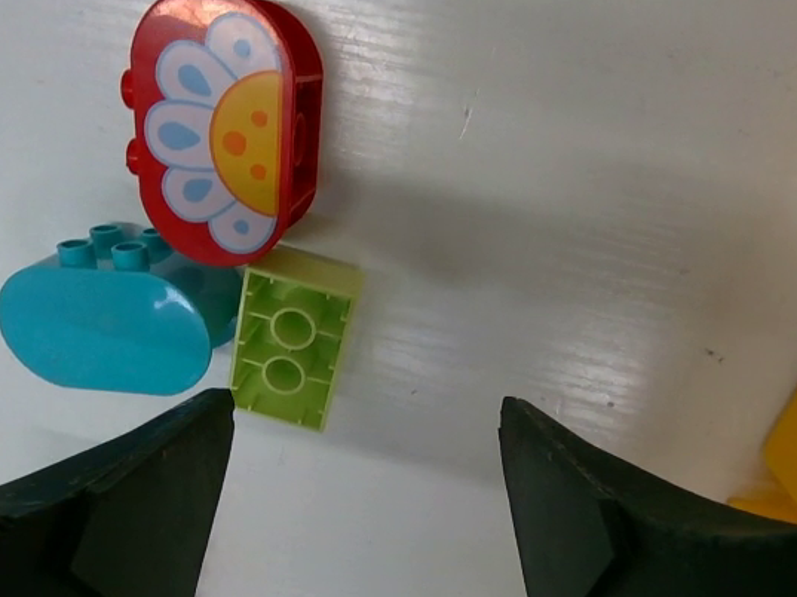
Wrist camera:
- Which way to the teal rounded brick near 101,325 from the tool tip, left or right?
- left
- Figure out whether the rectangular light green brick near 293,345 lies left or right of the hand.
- left
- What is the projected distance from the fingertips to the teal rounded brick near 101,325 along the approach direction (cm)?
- 2 centimetres
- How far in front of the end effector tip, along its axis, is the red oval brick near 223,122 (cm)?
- 4 centimetres
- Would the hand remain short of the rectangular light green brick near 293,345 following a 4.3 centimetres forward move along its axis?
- nope
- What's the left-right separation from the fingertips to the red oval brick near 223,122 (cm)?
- left: 3 centimetres
